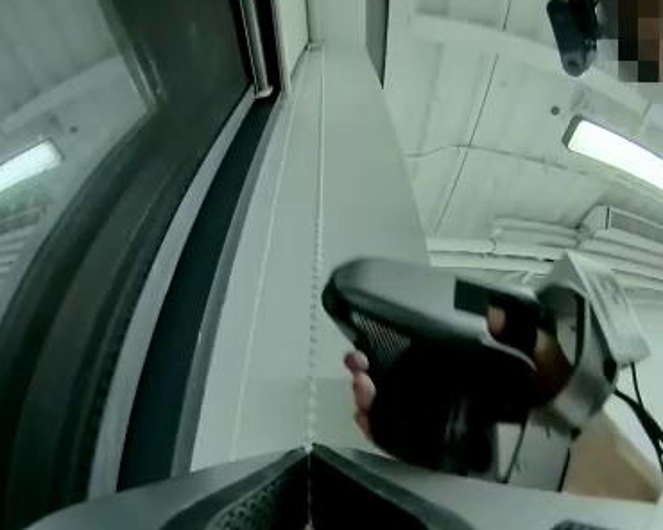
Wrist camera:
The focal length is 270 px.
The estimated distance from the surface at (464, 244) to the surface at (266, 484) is 2085 mm.
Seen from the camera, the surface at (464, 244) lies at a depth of 1889 mm.
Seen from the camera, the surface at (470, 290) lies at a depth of 123 mm.
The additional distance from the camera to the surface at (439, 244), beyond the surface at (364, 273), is 1794 mm.
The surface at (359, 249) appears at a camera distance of 323 mm.
